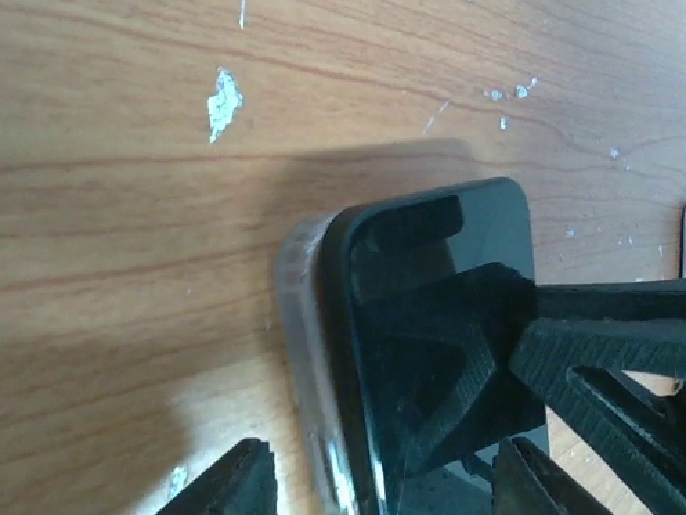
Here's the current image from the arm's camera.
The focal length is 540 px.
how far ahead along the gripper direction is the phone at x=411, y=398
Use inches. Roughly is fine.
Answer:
1
